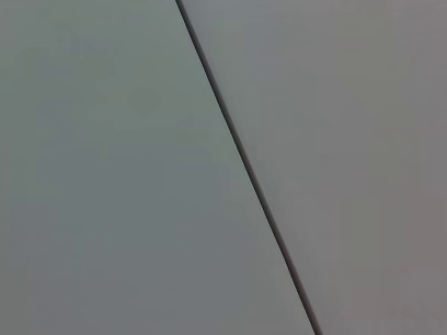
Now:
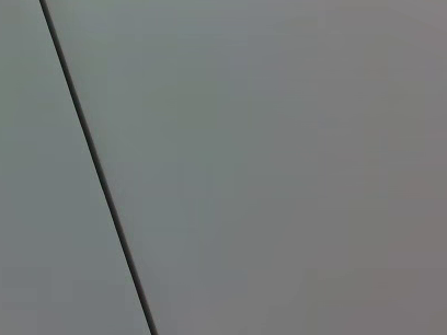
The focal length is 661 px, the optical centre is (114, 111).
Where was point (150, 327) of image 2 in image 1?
[280, 244]
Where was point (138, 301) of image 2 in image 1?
[267, 220]
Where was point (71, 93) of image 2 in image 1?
[189, 28]
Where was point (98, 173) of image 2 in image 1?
[219, 103]
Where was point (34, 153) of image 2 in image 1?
[158, 86]
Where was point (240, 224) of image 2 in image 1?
[364, 146]
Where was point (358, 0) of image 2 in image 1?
out of view
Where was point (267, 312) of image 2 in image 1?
[396, 228]
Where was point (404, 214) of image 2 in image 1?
out of view
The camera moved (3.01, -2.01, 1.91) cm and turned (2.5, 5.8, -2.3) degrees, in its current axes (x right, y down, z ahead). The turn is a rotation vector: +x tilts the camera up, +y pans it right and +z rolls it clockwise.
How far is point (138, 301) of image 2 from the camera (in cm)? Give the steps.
Match in image 1: (267, 220)
Lens distortion: small
With the camera's turn undone = (267, 220) rotated by (-2.5, -5.8, 2.3) degrees = (194, 252)
Parallax in x = 194 - 138 = 56 px
Pixels from centre = 194 - 114 = 80 px
Depth = (focal length * move right - pixels from centre * move ahead) / parallax = (661 * 3.01 - 80 * 1.91) / 56 = (1989.61 - 152.8) / 56 = 1836.81 / 56 = 32.8 cm
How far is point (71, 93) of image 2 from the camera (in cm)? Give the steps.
Match in image 1: (189, 28)
Lens distortion: small
With the camera's turn undone = (189, 28) rotated by (-2.5, -5.8, 2.3) degrees = (124, 59)
Parallax in x = 124 - 71 = 53 px
Pixels from centre = 124 - 114 = 10 px
Depth = (focal length * move right - pixels from centre * move ahead) / parallax = (661 * 3.01 - 10 * 1.91) / 53 = (1989.61 - 19.1) / 53 = 1970.51 / 53 = 37.2 cm
